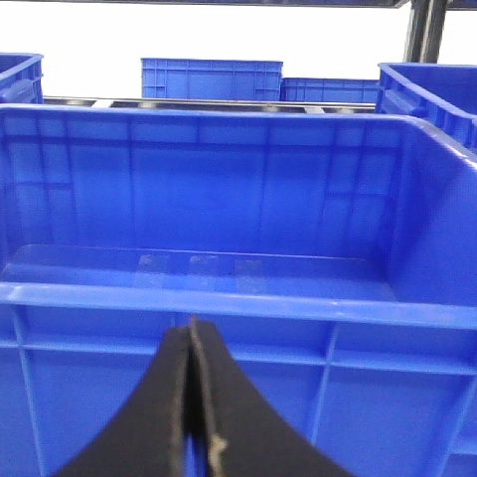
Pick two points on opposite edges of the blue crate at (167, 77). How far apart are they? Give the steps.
Actual size ≈ 42.3 cm
Opposite edges: (143, 77), (281, 81)
Size in pixels = √((281 − 143)² + (81 − 77)²) = 138 px
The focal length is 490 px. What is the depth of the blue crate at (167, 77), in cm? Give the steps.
Distance = focal length × actual size ÷ size in pixels = 490 × 42.3 ÷ 138 = 150.2 cm
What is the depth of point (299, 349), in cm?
21.6
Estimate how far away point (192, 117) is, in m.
0.482
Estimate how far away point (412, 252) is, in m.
0.447
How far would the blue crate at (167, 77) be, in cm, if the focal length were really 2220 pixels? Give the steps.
Distance = focal length × actual size ÷ size in pixels = 2220 × 42.3 ÷ 138 = 680.5 cm
